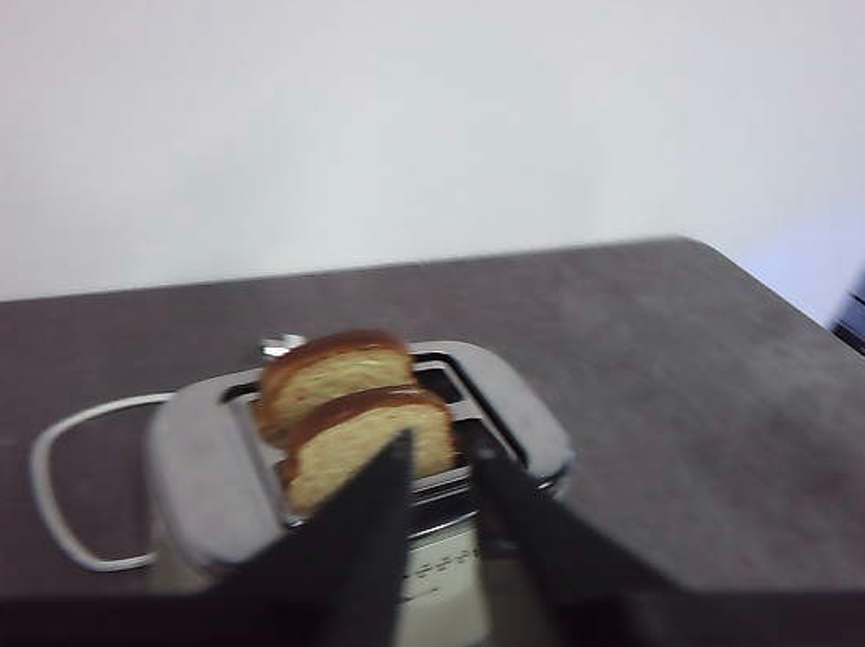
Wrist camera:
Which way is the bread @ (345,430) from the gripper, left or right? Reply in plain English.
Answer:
Measured against the claw, the bread @ (345,430) lies left.
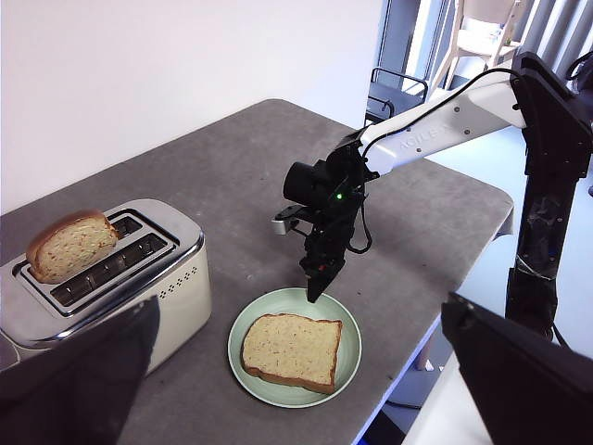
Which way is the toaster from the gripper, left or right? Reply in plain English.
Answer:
Measured against the claw, the toaster lies left.
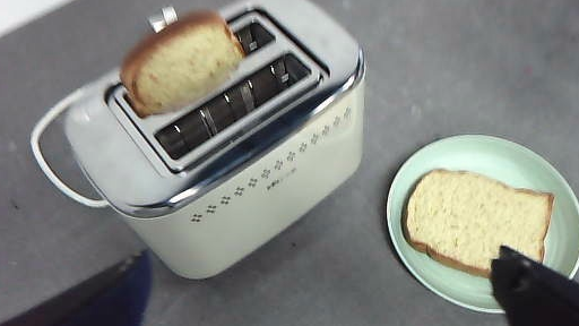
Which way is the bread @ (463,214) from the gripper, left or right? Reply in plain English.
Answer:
Measured against the claw, the bread @ (463,214) lies right.
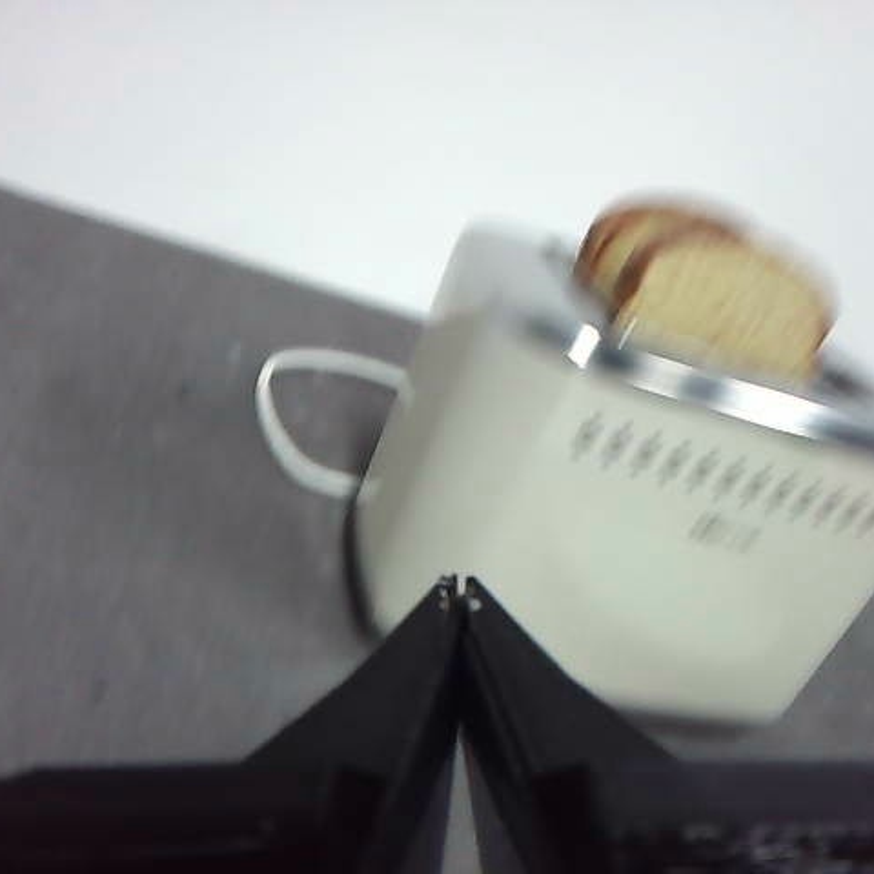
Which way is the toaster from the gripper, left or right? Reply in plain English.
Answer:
Measured against the claw, the toaster lies right.
